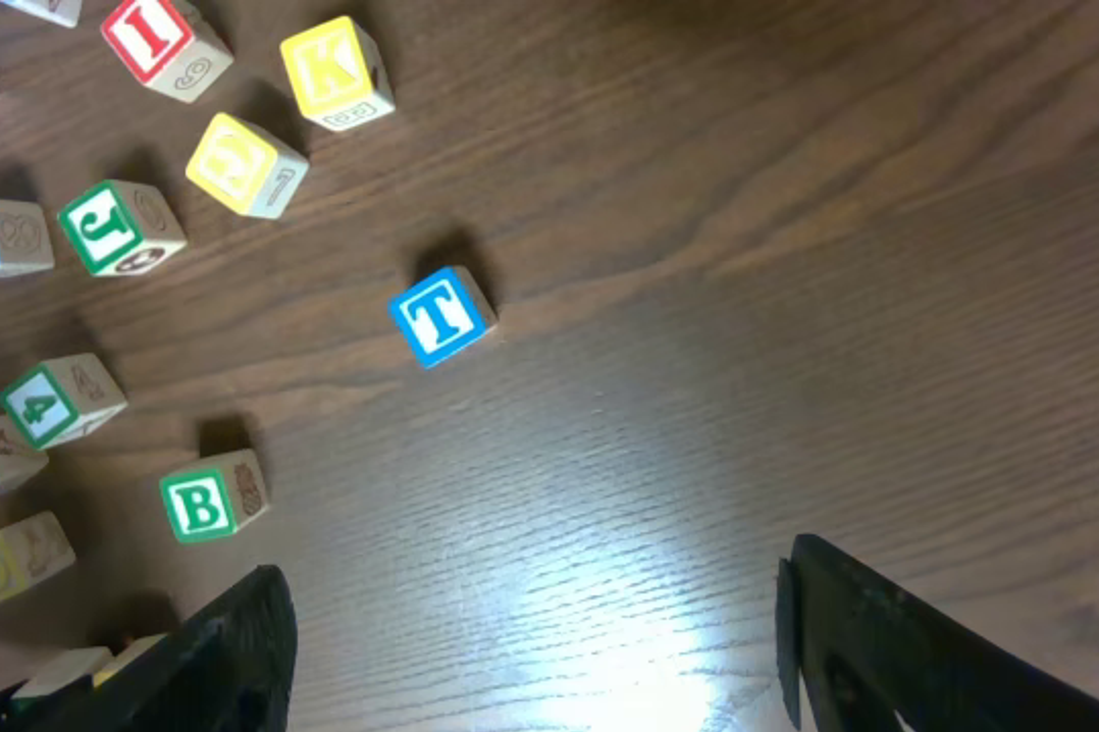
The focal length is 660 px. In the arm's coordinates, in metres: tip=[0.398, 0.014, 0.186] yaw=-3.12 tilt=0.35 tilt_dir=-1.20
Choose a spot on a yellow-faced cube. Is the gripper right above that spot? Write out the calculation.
Yellow-faced cube: pixel (247, 166)
Where the gripper would land: (577, 401)
Gap right in the picture ≈ -0.129 m
Gap up in the picture ≈ 0.096 m
Picture right, in the arm's axes = (cos(yaw), sin(yaw)) = (cos(-3.12), sin(-3.12)) = (-1.000, -0.022)
Picture up, in the arm's axes = (-sin(yaw), cos(yaw)) = (0.022, -1.000)
Move = gap right * picture right + gap up * picture up = -0.129 * (-1.000, -0.022) + 0.096 * (0.022, -1.000) = (0.131, -0.093) m
Target = tip + move = (0.398, 0.014) + (0.131, -0.093) = (0.529, -0.079) m
Length of the move = sqrt(0.131^2 + (-0.093)^2) = 0.161 m
Lined up (within 0.02 m)? 0.161 >= 0.02, so no
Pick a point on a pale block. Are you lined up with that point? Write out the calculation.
Pale block: pixel (215, 490)
Where the gripper would land: (577, 401)
Gap right in the picture ≈ -0.153 m
Gap up in the picture ≈ -0.039 m
Picture right, in the arm's axes = (cos(yaw), sin(yaw)) = (cos(-3.12), sin(-3.12)) = (-1.000, -0.022)
Picture up, in the arm's axes = (-sin(yaw), cos(yaw)) = (0.022, -1.000)
Move = gap right * picture right + gap up * picture up = -0.153 * (-1.000, -0.022) + (-0.039) * (0.022, -1.000) = (0.152, 0.042) m
Target = tip + move = (0.398, 0.014) + (0.152, 0.042) = (0.550, 0.056) m
Length of the move = sqrt(0.152^2 + 0.042^2) = 0.158 m
Lined up (within 0.02 m)? 0.158 >= 0.02, so no
